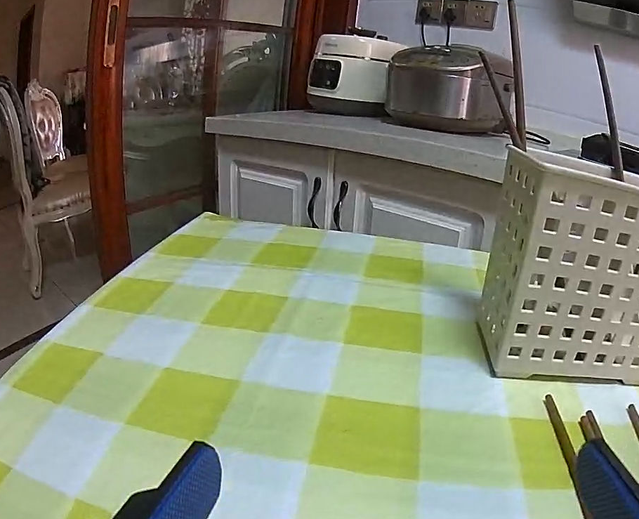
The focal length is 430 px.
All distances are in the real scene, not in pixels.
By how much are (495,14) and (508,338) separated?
46.33 inches

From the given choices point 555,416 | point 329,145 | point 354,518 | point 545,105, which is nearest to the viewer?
point 354,518

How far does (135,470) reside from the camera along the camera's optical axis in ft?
0.640

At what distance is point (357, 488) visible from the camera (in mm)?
190

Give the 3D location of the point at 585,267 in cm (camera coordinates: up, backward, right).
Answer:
(0.0, -22.8, 16.0)

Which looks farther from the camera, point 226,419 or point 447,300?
point 447,300

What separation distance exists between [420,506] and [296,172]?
0.812 m

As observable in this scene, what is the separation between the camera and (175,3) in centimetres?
99.7

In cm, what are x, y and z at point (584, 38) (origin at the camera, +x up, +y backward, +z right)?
(63.8, -90.9, 67.1)

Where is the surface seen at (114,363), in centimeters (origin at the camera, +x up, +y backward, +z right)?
(-6.7, -27.9, -14.9)

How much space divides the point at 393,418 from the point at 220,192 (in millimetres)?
978

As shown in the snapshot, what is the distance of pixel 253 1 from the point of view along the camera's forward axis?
1.202 m

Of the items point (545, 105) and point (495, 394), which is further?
point (545, 105)

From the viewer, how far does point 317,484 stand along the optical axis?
19.3 centimetres

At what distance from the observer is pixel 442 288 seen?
15.56 inches

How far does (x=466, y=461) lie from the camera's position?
204 mm

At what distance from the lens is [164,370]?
27.4 cm

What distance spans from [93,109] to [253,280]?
82.0 centimetres

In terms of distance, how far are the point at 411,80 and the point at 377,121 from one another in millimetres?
150

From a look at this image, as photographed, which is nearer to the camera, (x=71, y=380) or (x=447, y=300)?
(x=71, y=380)

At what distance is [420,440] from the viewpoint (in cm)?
21.9

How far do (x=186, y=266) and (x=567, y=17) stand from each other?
3.789 feet

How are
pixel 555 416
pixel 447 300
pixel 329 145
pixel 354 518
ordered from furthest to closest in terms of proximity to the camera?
pixel 329 145 > pixel 447 300 > pixel 555 416 > pixel 354 518
